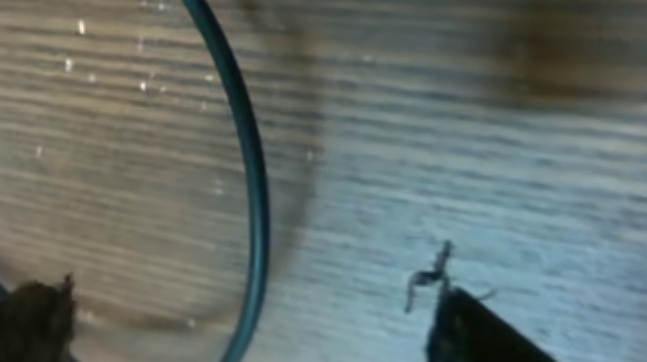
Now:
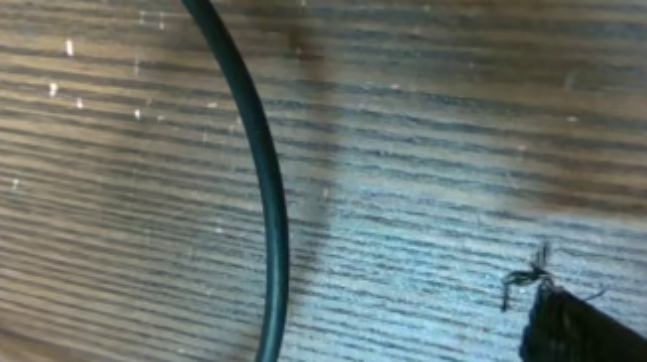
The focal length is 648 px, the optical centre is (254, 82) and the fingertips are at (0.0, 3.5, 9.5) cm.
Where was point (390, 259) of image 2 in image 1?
[369, 215]
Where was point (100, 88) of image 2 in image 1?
[109, 64]
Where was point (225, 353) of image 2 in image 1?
[227, 300]
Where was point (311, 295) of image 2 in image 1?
[301, 248]
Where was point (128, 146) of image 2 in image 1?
[135, 115]
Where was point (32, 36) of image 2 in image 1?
[49, 18]
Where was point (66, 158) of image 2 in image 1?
[81, 127]
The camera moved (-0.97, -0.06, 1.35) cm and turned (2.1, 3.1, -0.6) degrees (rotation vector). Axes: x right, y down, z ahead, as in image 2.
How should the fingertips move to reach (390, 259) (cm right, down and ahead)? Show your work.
Same point in image 1: (369, 215)
Lens distortion: small
With the camera's turn undone = (369, 215) rotated by (-2.1, -3.1, 0.6) degrees = (332, 240)
Shift in x = 332 − 390 = -58 px
Pixels from centre = 332 − 254 = 78 px
Depth = (focal length × move right − pixels from centre × move ahead) / shift = (648 × (-0.97) − 78 × 1.35) / (-58) = (-628.56 − 105.3) / (-58) = -733.86 / (-58) = 12.7 cm
Right of the camera = (x − centre x) × depth / focal length = (390 − 254) × 12.7 / 648 = 2.7 cm
Down from the camera = (y − centre y) × depth / focal length = (259 − 82) × 12.7 / 648 = 3.5 cm
Offset = (right, down, depth) − fingertips = (2.7, 3.5, 12.7) − (0.0, 3.5, 9.5) = (2.7, 0.0, 3.2) cm
Is that point where the fingertips would close? no
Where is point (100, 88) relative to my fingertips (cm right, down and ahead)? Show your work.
Same point in image 1: (109, 64)
Lens distortion: small
With the camera's turn undone = (109, 64) rotated by (-2.1, -3.1, 0.6) degrees = (72, 86)
Shift in x = 72 − 100 = -28 px
Pixels from centre = 72 − 254 = -182 px
Depth = (focal length × move right − pixels from centre × move ahead) / shift = (648 × (-0.97) − (-182) × 1.35) / (-28) = (-628.56 − (-245.7)) / (-28) = -382.86 / (-28) = 13.7 cm
Right of the camera = (x − centre x) × depth / focal length = (100 − 254) × 13.7 / 648 = -3.3 cm
Down from the camera = (y − centre y) × depth / focal length = (88 − 82) × 13.7 / 648 = 0.1 cm
Offset = (right, down, depth) − fingertips = (-3.3, 0.1, 13.7) − (0.0, 3.5, 9.5) = (-3.3, -3.4, 4.2) cm
Is that point where the fingertips would close? no
